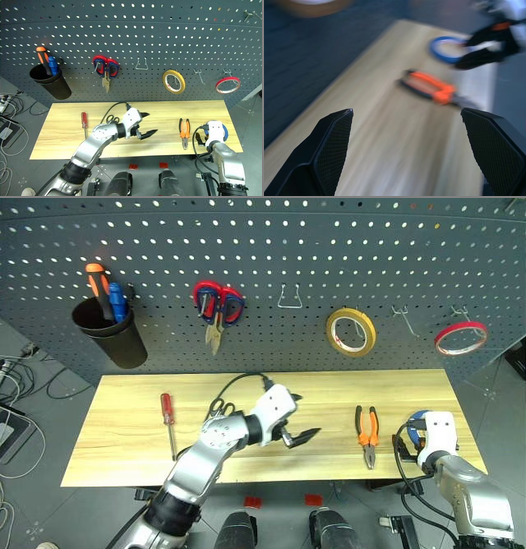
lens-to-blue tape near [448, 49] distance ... 41.1 cm
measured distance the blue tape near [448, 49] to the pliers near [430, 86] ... 15.6 cm
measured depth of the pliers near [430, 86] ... 31.6 cm
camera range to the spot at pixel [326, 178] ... 6.4 cm
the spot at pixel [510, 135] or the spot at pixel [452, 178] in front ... The spot at pixel [510, 135]
